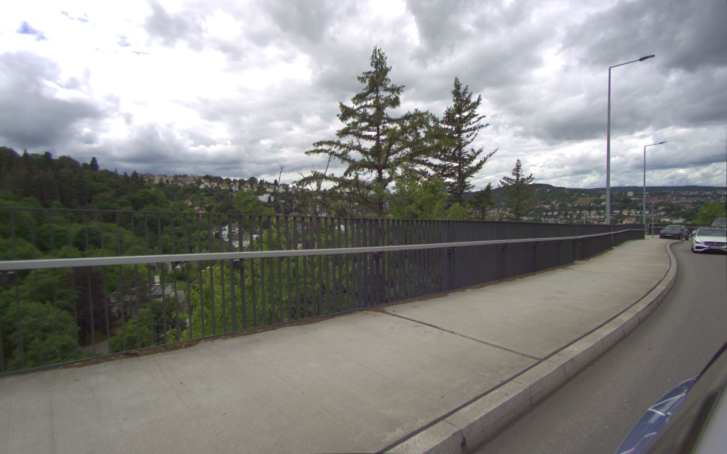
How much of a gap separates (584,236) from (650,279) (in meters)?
4.62

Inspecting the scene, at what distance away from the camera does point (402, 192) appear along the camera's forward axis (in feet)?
35.2

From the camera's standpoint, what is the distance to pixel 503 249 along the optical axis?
27.7 feet

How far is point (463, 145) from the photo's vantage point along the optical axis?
22450 mm

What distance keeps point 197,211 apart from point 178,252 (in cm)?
44

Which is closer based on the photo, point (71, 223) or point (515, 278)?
point (71, 223)

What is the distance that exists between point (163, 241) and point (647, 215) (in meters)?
53.9

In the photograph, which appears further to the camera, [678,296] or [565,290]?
[678,296]

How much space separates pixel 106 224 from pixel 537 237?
357 inches

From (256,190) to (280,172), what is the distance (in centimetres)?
173

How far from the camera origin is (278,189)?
504 inches

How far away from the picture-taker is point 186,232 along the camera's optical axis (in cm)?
384

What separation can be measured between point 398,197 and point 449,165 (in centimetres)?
1282

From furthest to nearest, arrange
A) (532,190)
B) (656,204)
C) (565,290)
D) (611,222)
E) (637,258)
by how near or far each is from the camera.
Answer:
(656,204), (532,190), (611,222), (637,258), (565,290)

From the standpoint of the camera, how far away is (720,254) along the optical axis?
19.2m

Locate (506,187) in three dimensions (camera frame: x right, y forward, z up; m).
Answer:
(10.38, 26.49, 2.43)

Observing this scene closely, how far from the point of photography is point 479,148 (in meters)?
23.6

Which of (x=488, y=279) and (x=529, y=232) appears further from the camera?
(x=529, y=232)

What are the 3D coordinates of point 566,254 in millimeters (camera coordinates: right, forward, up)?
(6562, 11871, -982)

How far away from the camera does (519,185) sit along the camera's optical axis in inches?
1006

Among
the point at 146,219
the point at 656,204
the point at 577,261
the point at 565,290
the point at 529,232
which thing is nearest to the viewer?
the point at 146,219

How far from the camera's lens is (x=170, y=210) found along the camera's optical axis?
3.76 m

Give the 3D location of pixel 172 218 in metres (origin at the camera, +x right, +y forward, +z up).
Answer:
(-1.88, 3.79, 0.05)
